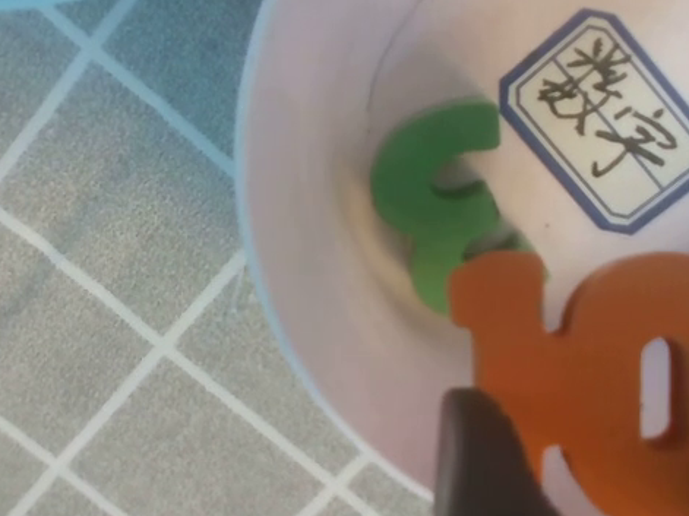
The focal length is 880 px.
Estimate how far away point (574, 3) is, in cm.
15.9
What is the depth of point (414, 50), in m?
0.163
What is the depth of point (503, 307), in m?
0.116
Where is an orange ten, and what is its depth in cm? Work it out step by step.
Position in the image: (622, 391)
Edge pixels: (605, 513), (607, 266)
Size in pixels = sqrt((607 - 605)^2 + (513 - 266)^2) = 247 px
Real size: about 3.2 cm
Distance = focal length * real size / size in pixels = 880 * 3.2 / 247 = 11.4 cm
